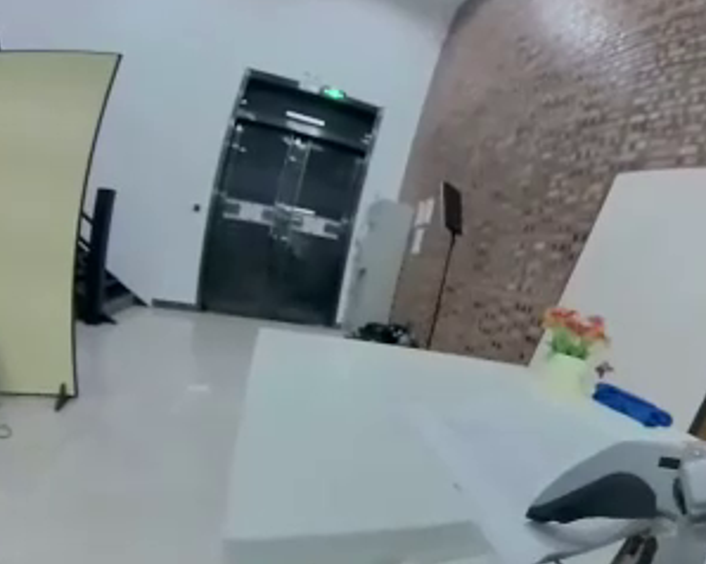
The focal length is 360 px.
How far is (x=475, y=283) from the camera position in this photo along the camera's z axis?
2.863 meters

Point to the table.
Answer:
[323, 434]

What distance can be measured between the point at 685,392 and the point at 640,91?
1.778m

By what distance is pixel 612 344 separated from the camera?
3.911 feet

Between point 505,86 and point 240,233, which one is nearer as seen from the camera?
point 505,86

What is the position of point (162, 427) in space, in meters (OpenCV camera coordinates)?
(-1.044, 0.687, 1.811)

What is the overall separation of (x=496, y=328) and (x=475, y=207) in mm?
1240

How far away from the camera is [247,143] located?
5170mm

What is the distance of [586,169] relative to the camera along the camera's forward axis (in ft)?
6.311

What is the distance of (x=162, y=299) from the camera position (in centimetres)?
501.5

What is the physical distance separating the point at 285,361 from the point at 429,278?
3.343 metres

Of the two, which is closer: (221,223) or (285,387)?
(285,387)

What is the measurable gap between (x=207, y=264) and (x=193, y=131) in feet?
5.674

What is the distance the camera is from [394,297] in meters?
4.702

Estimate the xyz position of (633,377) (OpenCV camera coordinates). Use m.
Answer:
(1.025, 0.303, 1.027)

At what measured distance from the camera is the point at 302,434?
32.8cm

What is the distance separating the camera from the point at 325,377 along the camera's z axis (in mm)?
504

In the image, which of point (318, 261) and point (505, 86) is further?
point (318, 261)
